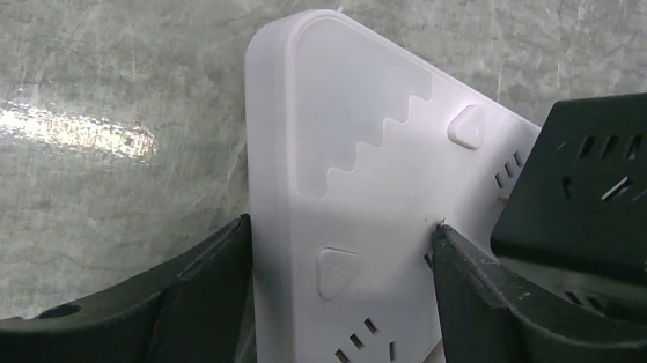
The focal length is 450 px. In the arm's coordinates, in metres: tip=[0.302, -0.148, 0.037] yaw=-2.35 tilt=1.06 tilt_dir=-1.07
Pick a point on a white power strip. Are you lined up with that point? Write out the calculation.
White power strip: pixel (372, 147)
Going straight down, the gripper lands at: (343, 232)
Error right in the picture ≈ -0.001 m
Error up in the picture ≈ 0.025 m
Picture right, in the arm's axes = (cos(yaw), sin(yaw)) = (cos(-2.35), sin(-2.35)) = (-0.703, -0.711)
Picture up, in the arm's axes = (-sin(yaw), cos(yaw)) = (0.711, -0.703)
Move = error right * picture right + error up * picture up = -0.001 * (-0.703, -0.711) + 0.025 * (0.711, -0.703) = (0.018, -0.017) m
Goal = tip + move = (0.302, -0.148) + (0.018, -0.017) = (0.320, -0.165) m
Distance to move = sqrt(0.018^2 + (-0.017)^2) = 0.025 m
Lined up (within 0.02 m)? 0.025 >= 0.02, so no
